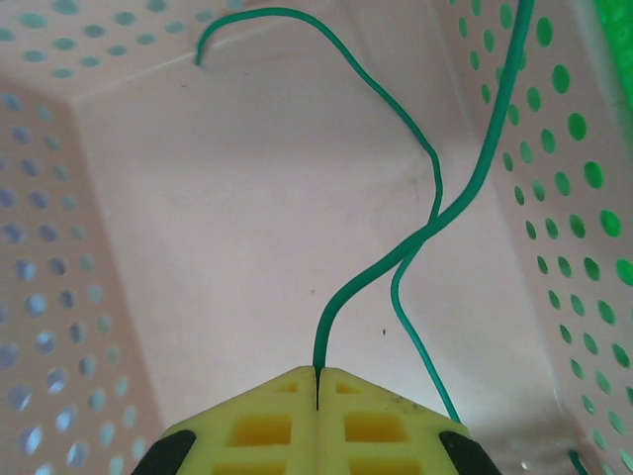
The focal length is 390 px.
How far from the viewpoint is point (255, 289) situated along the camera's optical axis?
0.631 feet

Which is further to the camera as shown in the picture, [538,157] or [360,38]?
[360,38]

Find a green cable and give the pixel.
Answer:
[318,341]

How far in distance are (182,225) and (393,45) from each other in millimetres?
135

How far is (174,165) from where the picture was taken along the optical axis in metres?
0.197

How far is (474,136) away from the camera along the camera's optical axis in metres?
0.180

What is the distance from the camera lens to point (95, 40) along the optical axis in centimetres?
16.8

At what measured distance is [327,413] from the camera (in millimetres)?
69

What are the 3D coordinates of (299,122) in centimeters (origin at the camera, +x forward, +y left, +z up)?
(19.0, 0.9, 5.8)

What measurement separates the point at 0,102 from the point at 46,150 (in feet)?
0.083

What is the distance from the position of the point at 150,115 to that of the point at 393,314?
0.157 m

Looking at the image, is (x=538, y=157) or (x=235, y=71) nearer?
(x=538, y=157)

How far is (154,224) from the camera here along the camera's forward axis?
198 mm

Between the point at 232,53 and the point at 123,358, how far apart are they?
0.520ft

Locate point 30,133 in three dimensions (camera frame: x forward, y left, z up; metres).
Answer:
(0.176, 0.131, 0.050)

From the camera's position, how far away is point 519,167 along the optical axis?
15.4 cm

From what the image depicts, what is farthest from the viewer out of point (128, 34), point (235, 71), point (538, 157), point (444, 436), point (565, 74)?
point (235, 71)

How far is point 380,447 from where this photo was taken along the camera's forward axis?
0.196 feet
